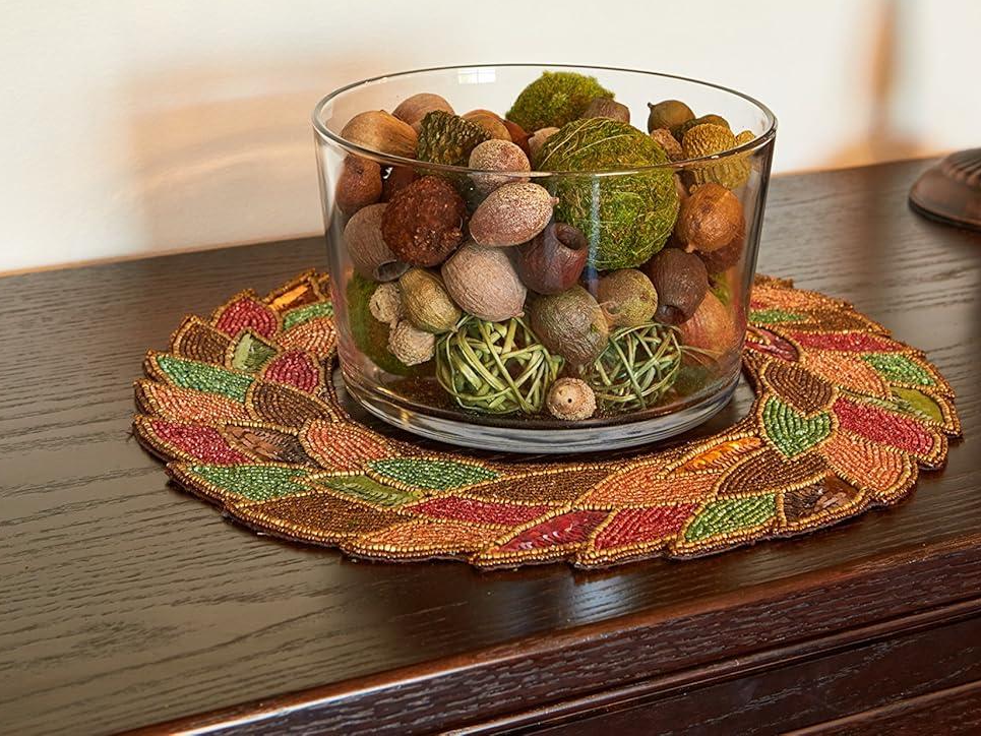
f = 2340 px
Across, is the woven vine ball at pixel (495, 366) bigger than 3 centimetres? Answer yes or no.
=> yes
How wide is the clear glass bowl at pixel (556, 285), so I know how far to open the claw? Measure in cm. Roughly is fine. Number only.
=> 19
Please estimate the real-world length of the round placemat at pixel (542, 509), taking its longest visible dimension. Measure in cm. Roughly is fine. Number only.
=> 37
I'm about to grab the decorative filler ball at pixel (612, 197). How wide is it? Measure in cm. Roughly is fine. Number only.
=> 7
